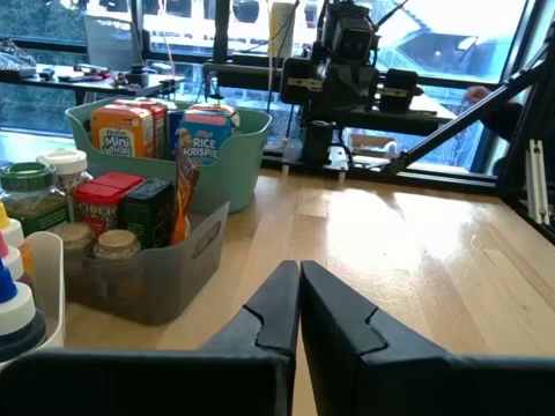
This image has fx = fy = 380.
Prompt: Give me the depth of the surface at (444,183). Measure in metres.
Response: 0.718 m

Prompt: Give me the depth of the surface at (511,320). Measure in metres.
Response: 0.377 m

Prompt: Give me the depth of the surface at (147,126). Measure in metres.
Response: 0.519 m

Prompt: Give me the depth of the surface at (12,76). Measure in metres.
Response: 1.863 m

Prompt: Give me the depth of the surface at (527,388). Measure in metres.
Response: 0.036 m

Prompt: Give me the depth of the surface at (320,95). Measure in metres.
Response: 0.541 m

